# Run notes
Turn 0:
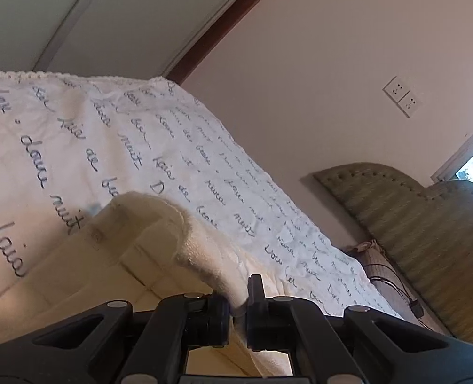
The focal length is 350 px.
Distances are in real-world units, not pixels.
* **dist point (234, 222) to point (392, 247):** 122 cm
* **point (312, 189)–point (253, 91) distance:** 51 cm
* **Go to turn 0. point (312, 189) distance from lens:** 154 cm
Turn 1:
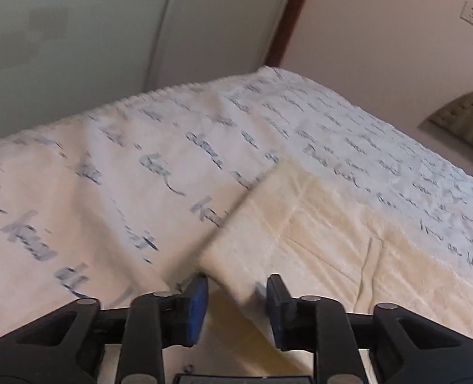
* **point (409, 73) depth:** 133 cm
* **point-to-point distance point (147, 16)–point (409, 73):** 113 cm
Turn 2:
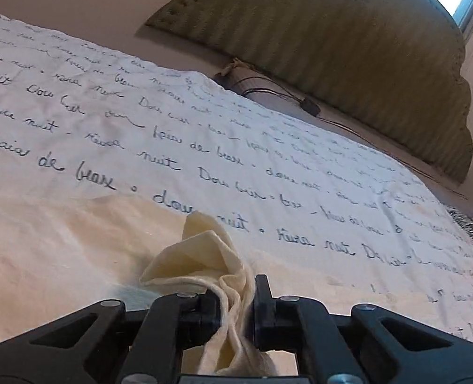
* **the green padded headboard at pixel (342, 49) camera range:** 140 cm
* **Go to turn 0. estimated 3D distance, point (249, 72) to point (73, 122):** 128 cm
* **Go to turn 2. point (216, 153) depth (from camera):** 43 cm
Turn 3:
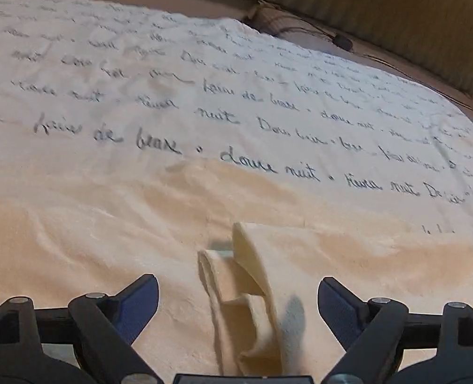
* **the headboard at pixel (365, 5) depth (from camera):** 129 cm
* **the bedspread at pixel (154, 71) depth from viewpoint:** 36 cm
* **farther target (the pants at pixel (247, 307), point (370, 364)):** the pants at pixel (247, 307)
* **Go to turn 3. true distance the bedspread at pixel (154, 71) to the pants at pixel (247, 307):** 29 cm
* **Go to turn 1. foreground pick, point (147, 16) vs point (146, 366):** point (146, 366)
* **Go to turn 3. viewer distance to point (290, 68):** 52 cm
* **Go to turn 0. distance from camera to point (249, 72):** 150 cm
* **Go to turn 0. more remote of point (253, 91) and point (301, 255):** point (253, 91)
